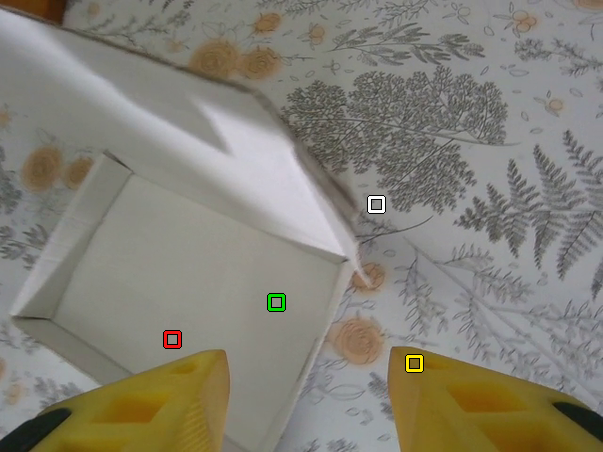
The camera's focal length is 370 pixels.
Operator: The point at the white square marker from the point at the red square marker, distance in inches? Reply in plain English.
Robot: Between the point at the white square marker and the point at the red square marker, the distance is 6.5 inches.
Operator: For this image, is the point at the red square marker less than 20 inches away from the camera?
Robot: Yes
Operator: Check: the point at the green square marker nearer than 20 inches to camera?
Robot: Yes
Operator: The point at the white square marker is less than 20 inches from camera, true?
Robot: Yes
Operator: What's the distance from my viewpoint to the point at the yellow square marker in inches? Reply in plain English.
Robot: As far as I can tell, the point at the yellow square marker is 3.1 inches from the camera.
